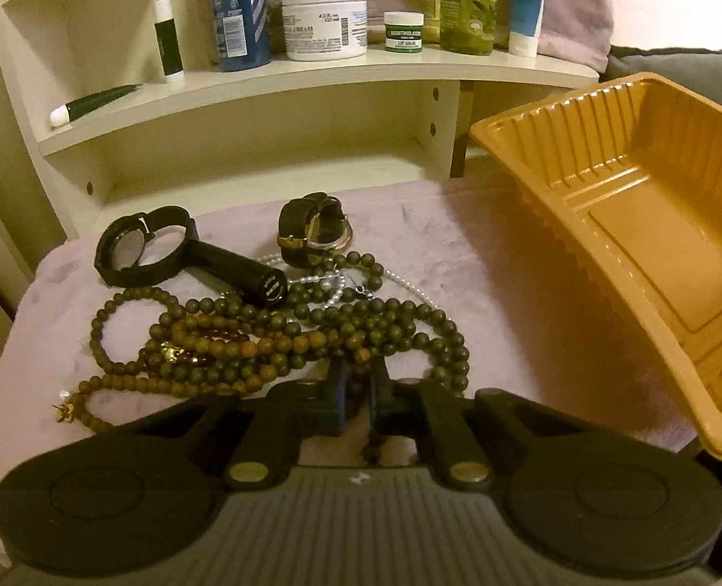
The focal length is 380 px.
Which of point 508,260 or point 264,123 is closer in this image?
point 508,260

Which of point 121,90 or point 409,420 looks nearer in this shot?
point 409,420

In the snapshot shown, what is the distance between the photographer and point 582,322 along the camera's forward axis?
0.603 feet

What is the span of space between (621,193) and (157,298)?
34.0cm

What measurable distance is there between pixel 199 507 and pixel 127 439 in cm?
2.7

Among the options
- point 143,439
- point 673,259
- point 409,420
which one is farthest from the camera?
point 673,259

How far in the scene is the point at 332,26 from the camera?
0.21 m

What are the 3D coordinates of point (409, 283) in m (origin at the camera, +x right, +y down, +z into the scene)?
(0.027, -0.005, 0.208)

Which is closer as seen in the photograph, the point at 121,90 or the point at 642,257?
the point at 642,257

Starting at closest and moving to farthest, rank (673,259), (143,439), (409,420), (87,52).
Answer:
(143,439) < (409,420) < (673,259) < (87,52)

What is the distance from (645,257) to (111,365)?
33.2cm

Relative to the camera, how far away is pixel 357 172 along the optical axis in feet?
1.02

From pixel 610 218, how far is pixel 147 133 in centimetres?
40.8

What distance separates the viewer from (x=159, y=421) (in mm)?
74

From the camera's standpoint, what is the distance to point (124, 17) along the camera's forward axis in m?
0.21

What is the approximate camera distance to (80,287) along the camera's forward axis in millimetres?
209

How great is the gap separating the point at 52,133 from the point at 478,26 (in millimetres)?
345

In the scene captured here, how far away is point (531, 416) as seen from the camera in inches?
3.15

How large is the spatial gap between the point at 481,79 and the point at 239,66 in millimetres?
178

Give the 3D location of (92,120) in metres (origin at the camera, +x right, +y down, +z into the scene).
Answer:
(-0.190, -0.119, 0.194)

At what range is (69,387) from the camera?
15.6cm

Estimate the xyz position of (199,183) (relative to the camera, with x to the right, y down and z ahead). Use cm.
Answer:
(-14.8, -9.9, 31.0)

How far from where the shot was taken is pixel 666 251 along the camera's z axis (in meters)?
0.19
